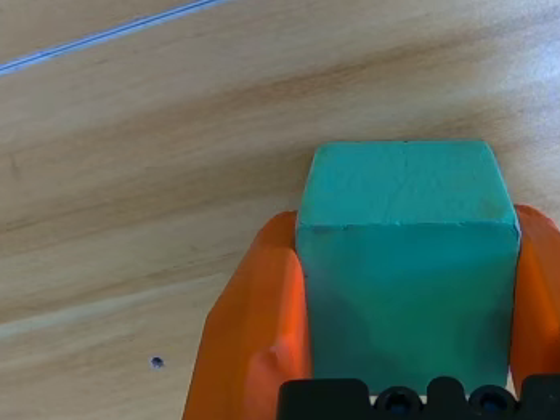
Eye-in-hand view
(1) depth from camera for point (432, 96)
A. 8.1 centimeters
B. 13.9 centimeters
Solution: B
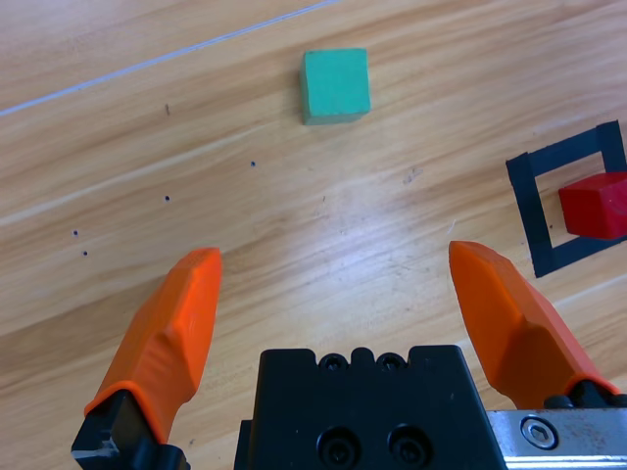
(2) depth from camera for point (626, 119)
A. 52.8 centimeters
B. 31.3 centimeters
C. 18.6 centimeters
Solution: B
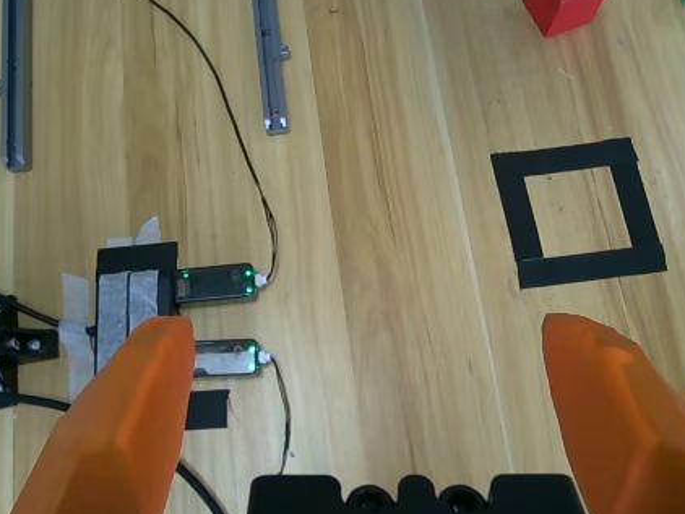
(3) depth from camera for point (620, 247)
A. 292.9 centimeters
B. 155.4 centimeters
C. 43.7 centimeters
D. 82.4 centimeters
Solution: C
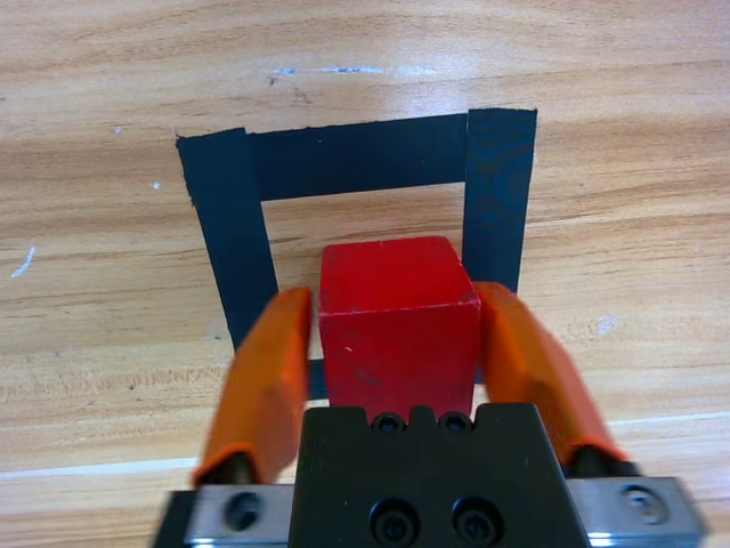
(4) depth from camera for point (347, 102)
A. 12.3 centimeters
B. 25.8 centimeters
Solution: A
